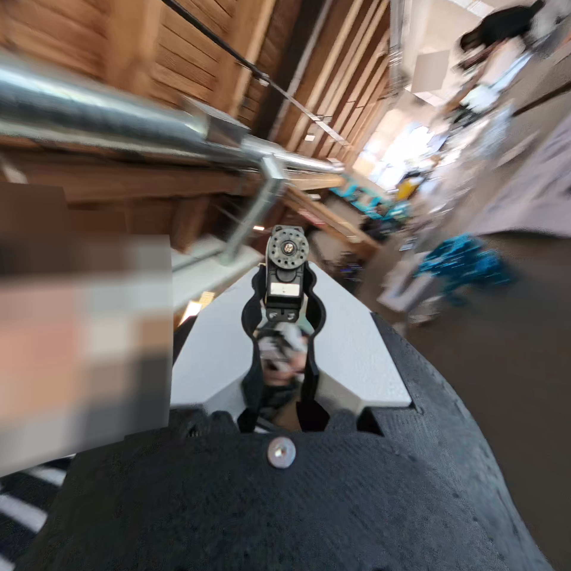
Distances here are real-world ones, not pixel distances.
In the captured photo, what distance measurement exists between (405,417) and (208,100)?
11.810ft

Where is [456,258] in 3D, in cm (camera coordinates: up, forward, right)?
(2.7, 23.8, 17.0)

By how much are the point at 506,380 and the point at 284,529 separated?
19.3 centimetres

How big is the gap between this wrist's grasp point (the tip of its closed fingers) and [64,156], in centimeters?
219.0

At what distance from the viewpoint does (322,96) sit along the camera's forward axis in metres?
4.736

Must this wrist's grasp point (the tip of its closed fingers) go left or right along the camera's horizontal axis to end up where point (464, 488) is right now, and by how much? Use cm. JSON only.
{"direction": "right", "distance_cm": 3.8}

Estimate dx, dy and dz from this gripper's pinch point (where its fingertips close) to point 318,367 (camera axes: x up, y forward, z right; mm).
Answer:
(-38, -81, 12)

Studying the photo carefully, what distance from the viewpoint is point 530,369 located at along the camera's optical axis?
153 mm

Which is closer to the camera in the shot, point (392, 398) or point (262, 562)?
point (262, 562)

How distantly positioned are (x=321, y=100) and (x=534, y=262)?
19.308 ft

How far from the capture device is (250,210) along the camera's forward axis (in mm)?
3609

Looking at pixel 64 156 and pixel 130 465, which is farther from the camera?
pixel 64 156

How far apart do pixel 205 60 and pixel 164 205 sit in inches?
65.52

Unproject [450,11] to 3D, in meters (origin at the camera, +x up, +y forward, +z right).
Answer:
(5.409, 4.728, 3.260)

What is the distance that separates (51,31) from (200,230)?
298.7 cm

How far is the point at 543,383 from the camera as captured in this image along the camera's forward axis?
140 millimetres

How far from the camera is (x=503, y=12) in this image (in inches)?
113.91

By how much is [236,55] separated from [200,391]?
278.8 cm

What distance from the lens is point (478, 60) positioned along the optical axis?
328.2 centimetres

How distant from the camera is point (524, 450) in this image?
127 mm

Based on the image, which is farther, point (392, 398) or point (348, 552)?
point (392, 398)

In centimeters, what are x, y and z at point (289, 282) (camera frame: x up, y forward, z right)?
(0.1, 12.6, 0.2)

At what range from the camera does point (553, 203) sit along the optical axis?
218 millimetres

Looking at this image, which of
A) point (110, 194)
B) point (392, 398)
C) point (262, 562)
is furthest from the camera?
point (110, 194)

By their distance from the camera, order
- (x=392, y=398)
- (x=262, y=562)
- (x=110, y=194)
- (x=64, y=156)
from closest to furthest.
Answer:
(x=262, y=562) → (x=392, y=398) → (x=64, y=156) → (x=110, y=194)

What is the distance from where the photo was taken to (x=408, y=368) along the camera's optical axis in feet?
0.237

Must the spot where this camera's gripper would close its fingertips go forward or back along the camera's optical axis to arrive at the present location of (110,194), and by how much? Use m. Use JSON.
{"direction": "forward", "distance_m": 1.703}
